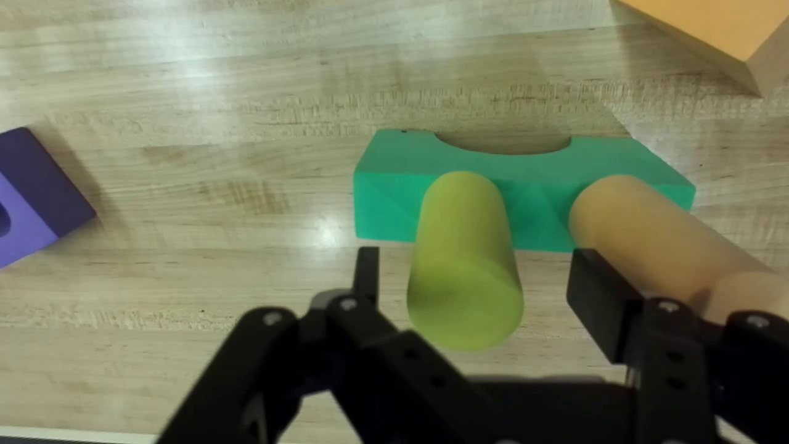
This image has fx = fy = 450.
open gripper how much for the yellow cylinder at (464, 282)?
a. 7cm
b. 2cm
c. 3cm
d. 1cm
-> c
